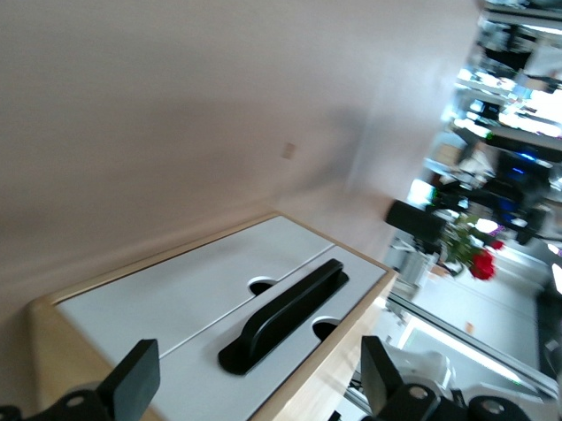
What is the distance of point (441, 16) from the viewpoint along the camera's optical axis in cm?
82.5

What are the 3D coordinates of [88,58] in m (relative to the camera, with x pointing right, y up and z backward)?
(-0.134, 0.106, -0.240)

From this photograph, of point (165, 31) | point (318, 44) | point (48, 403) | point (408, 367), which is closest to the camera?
point (165, 31)

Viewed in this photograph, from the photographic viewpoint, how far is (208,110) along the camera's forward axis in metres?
0.350

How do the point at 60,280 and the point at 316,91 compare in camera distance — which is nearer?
the point at 60,280

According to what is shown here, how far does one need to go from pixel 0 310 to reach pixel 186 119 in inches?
8.53

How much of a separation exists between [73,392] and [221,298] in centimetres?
23.6

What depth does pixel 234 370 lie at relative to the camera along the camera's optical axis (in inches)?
10.38

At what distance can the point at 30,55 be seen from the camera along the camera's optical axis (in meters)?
0.213

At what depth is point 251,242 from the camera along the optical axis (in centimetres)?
44.5

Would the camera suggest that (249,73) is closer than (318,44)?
Yes

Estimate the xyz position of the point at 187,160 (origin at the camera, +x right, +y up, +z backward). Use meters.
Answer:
(-0.097, 0.051, -0.355)

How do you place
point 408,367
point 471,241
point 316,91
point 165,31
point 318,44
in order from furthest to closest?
point 471,241 > point 408,367 > point 316,91 > point 318,44 > point 165,31

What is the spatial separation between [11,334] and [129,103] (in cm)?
21.1

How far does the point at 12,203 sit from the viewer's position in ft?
0.781

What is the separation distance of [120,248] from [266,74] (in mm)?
249

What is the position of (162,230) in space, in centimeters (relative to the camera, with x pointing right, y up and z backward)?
(-12.7, -2.1, -36.7)

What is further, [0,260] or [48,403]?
[48,403]

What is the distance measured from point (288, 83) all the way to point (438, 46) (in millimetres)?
695

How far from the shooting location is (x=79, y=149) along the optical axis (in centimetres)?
26.0

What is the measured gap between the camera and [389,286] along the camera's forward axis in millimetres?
444

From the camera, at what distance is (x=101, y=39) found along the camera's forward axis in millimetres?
241

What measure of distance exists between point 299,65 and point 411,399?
0.421 metres
